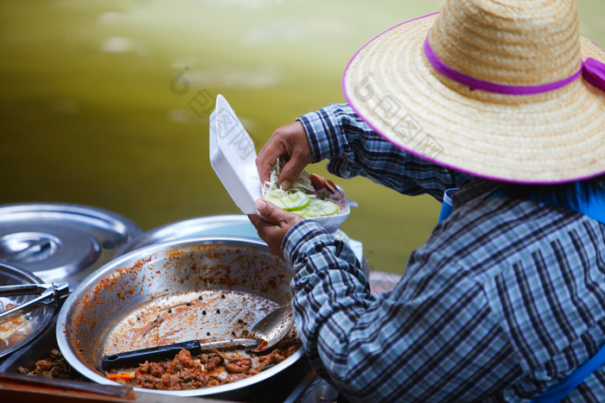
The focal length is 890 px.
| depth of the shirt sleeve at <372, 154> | 151 cm. |
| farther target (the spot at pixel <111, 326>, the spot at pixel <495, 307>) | The spot at pixel <111, 326>. |
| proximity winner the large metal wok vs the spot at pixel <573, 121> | The spot at pixel <573, 121>. |
